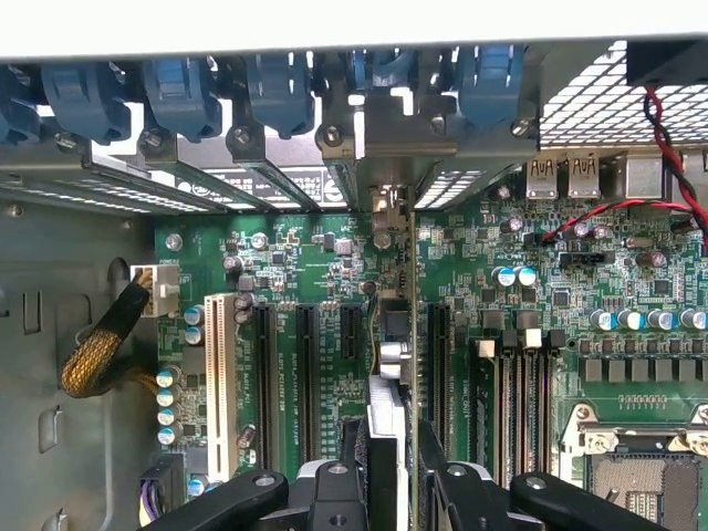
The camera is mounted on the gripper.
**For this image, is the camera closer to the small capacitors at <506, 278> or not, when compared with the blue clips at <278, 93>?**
no

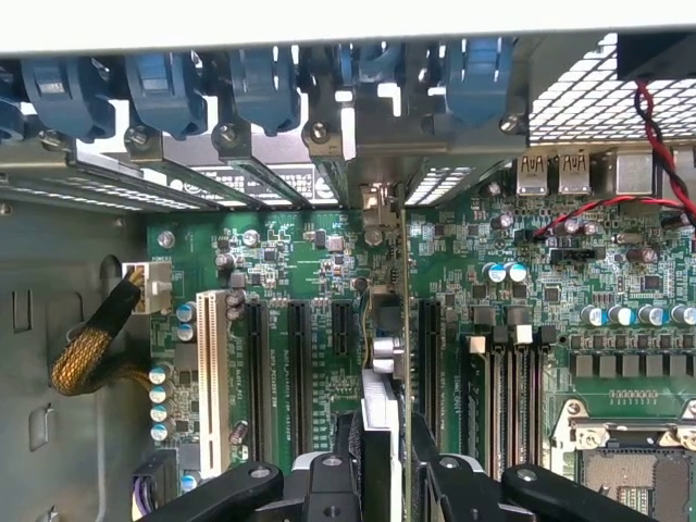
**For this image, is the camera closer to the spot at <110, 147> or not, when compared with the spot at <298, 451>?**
yes

